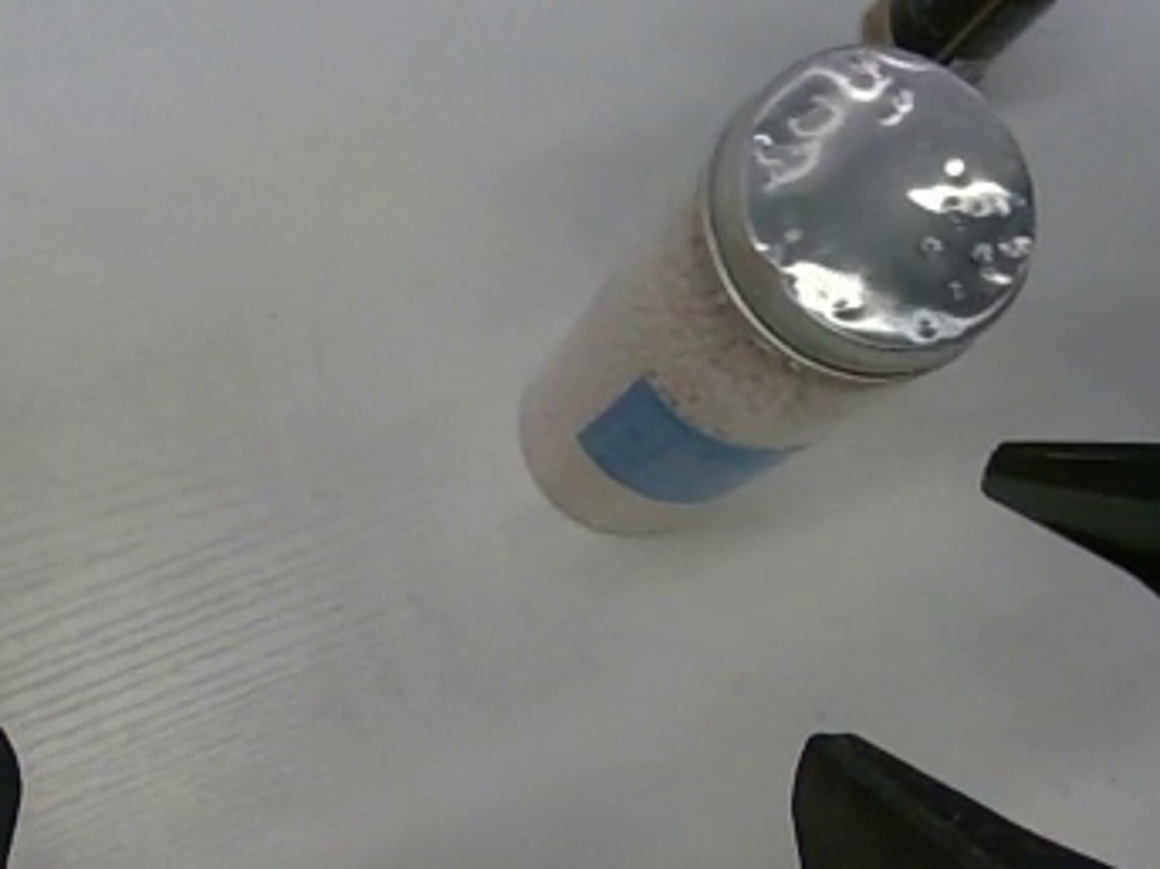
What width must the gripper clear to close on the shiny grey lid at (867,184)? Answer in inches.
2.1

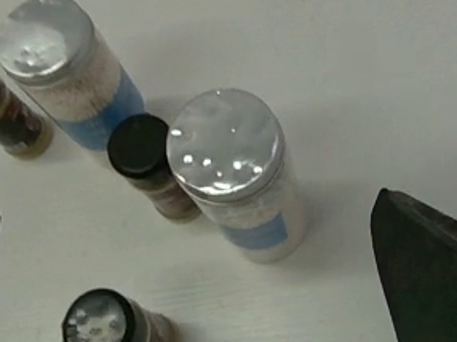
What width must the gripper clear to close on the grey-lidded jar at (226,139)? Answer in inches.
2.0

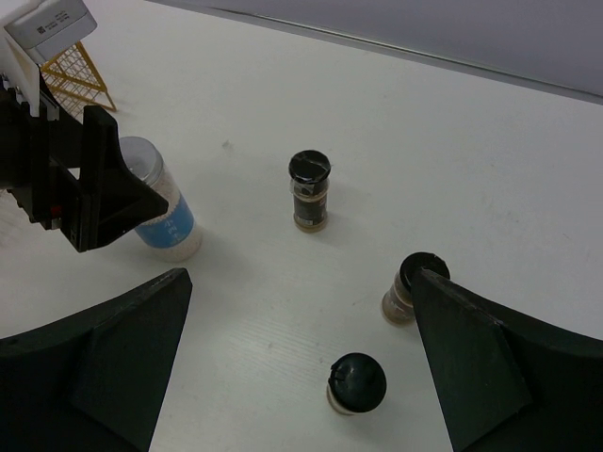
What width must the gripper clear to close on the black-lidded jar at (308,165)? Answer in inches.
1.4

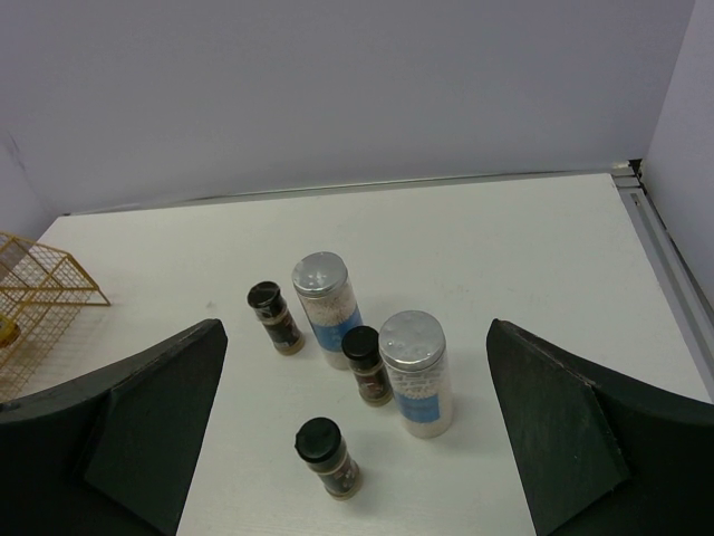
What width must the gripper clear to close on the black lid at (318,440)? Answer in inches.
1.5

